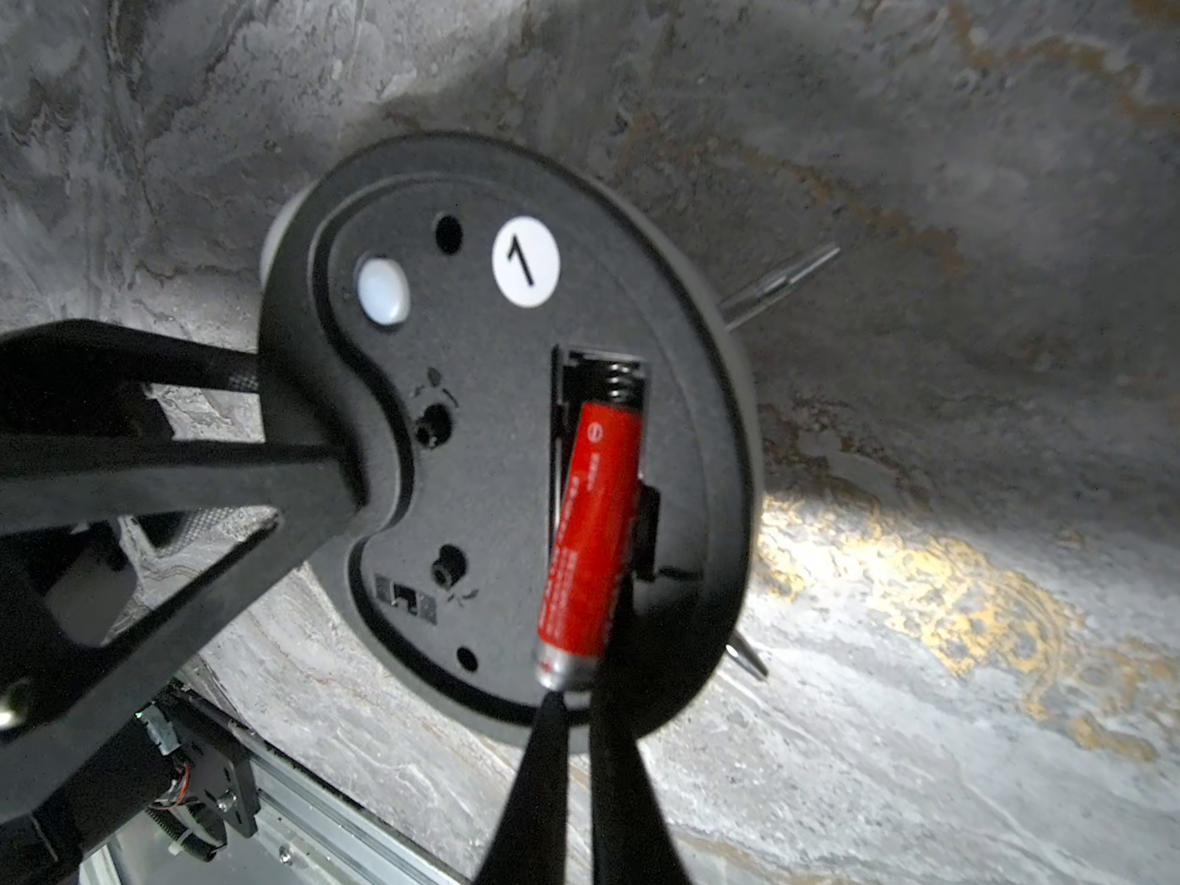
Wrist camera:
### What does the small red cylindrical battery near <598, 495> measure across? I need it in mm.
13 mm

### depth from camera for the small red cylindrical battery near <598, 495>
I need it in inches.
3.5 in

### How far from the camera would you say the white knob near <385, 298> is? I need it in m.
0.105 m

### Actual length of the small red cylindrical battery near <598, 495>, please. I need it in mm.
49 mm

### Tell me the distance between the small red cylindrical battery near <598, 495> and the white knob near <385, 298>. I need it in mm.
58 mm

